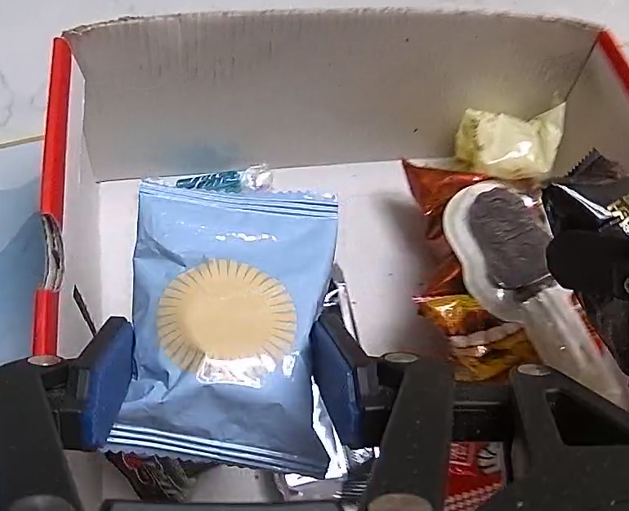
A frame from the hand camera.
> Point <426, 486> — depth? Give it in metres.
Maybe 0.070 m.
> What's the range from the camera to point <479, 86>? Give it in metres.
Depth: 0.315 m.
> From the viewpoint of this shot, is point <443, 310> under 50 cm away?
Yes
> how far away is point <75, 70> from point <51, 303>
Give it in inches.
4.5 in or so.
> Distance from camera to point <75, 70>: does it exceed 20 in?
No
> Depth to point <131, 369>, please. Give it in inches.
Looks like 5.6 in.
